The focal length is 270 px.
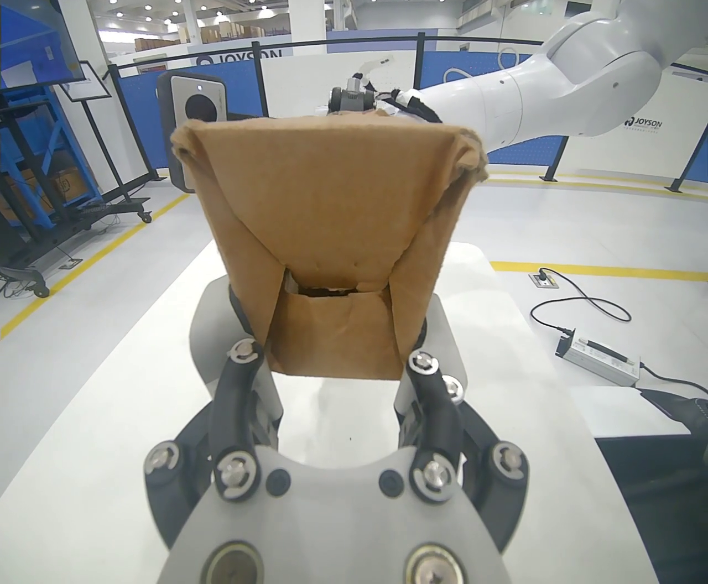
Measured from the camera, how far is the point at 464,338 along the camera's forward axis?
0.372 meters

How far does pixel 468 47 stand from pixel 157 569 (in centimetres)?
321.0

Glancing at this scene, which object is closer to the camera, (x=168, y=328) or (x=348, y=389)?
(x=348, y=389)

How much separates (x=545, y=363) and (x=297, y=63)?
288.6 centimetres

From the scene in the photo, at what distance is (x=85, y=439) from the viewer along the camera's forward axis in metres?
0.259

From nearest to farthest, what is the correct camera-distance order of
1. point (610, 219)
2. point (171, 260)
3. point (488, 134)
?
point (488, 134), point (171, 260), point (610, 219)

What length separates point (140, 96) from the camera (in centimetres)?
247.5

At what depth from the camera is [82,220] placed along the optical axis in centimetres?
187.9

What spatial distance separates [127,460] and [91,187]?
306.5 centimetres

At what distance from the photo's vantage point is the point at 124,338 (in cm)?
36.7

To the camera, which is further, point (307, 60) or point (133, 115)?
point (133, 115)

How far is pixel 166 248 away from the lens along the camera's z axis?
179.6 centimetres

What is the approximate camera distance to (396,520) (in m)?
0.051

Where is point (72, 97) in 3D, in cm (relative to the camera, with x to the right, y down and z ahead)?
(-196.7, -147.8, 172.8)

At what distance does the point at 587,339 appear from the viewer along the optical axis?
102.1 cm

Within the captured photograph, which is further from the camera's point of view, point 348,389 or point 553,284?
point 553,284

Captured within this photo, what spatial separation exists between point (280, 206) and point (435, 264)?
0.049 metres

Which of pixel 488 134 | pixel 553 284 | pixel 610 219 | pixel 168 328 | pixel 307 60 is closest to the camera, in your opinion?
pixel 488 134

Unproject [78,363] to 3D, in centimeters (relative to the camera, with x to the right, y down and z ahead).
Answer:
(-110.8, 28.2, 106.3)

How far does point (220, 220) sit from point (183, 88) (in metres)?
0.127

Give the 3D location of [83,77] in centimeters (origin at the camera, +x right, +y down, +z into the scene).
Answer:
(-178.7, -154.0, 163.6)

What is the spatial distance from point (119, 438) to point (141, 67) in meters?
3.590

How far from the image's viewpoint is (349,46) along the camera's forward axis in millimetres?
2128
